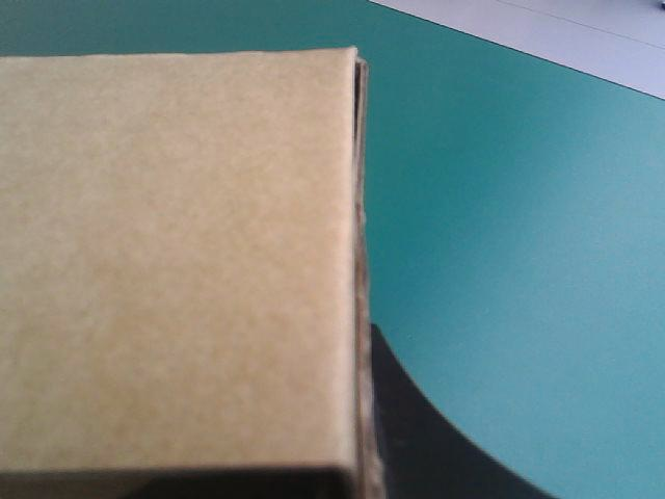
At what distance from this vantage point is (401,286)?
0.966ft

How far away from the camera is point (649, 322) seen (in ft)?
0.903

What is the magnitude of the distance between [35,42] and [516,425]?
494 millimetres

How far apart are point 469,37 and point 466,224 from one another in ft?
0.720

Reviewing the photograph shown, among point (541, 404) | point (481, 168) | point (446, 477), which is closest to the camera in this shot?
point (446, 477)

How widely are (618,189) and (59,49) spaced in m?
0.465

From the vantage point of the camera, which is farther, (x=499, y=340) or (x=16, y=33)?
(x=16, y=33)

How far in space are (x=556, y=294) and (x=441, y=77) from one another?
21.3cm

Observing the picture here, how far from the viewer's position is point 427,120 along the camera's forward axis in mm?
389

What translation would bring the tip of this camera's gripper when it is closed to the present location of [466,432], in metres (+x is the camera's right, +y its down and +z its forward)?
(0.061, 0.065, 0.119)

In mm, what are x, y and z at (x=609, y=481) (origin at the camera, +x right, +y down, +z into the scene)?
(122, 112, 226)

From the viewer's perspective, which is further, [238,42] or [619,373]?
[238,42]

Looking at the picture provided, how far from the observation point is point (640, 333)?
0.271 metres

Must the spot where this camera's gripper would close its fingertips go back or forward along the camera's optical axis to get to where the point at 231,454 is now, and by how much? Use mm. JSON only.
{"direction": "back", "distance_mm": 63}

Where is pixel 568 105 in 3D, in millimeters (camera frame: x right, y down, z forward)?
(181, -92, 396)

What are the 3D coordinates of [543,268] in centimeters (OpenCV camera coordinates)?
(12.3, 2.5, 30.0)

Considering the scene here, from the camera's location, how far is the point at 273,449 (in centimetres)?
6.0

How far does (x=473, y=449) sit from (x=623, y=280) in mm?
264

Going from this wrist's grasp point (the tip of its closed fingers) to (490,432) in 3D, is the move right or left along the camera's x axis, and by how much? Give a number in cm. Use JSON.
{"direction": "right", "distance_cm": 7.3}

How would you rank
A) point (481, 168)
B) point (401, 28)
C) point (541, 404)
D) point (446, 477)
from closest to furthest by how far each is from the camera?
point (446, 477), point (541, 404), point (481, 168), point (401, 28)

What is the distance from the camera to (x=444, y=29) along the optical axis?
1.545 feet

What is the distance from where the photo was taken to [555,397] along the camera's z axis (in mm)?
251

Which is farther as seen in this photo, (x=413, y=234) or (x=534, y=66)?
(x=534, y=66)

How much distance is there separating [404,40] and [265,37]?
0.125 metres

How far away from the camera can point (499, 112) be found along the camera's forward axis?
39.3 centimetres

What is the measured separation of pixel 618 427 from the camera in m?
0.241

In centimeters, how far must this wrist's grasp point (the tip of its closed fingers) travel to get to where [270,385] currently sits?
5.9
